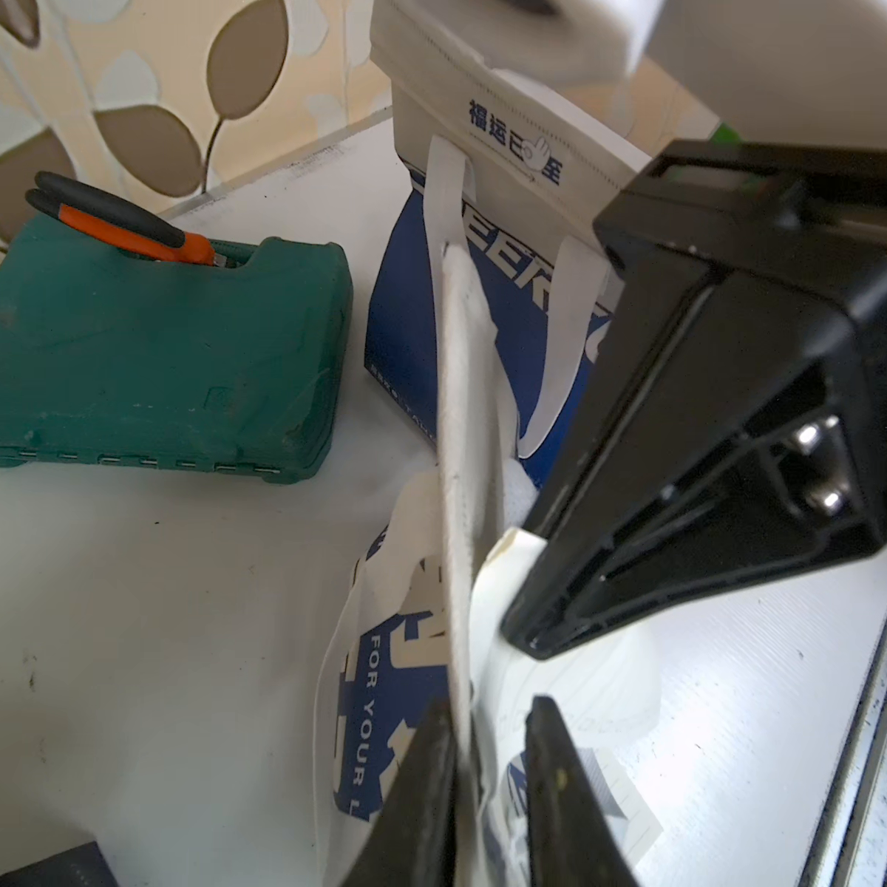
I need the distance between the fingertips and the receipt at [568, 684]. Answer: Estimated at 6.2 cm.
